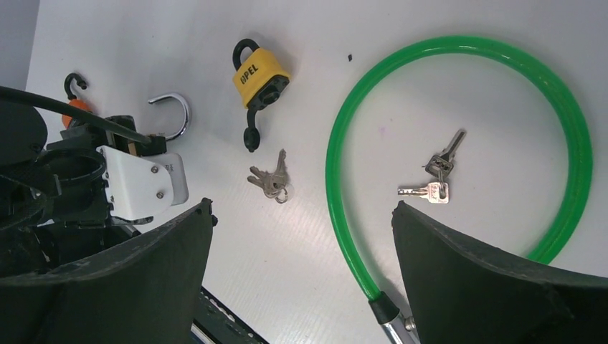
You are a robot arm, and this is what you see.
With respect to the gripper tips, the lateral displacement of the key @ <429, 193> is 10.2 cm right.
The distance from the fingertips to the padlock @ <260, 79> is 16.5 cm.
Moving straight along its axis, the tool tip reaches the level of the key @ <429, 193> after 6.3 cm.
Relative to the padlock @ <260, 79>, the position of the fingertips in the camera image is lower.
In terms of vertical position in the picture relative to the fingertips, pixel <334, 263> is further down.
